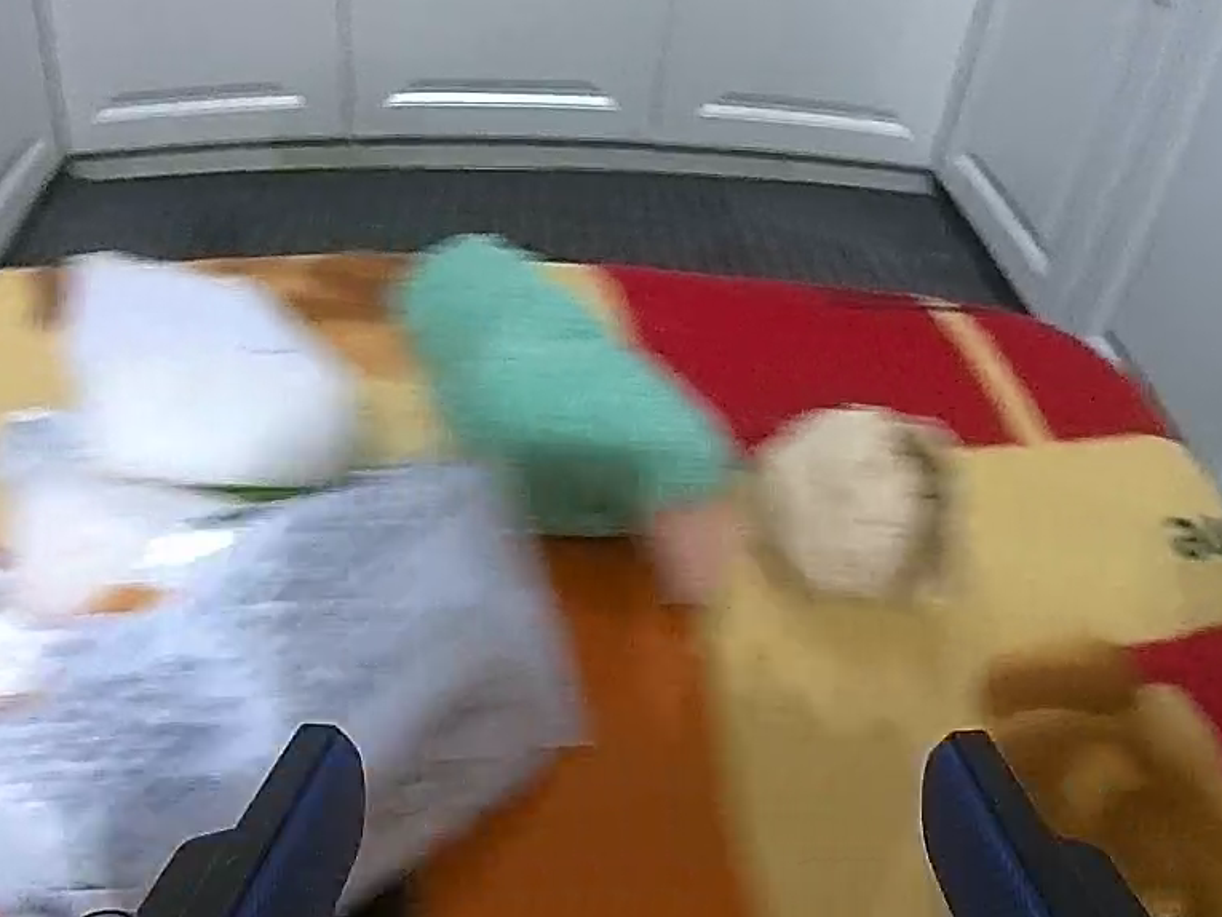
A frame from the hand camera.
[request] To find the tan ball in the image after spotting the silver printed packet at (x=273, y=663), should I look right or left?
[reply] right
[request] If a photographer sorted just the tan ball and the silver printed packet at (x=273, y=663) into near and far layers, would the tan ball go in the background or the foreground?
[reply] the background
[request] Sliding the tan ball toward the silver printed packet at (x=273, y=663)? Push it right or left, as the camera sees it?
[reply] left
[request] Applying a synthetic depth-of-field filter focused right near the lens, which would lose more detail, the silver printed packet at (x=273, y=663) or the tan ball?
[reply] the tan ball
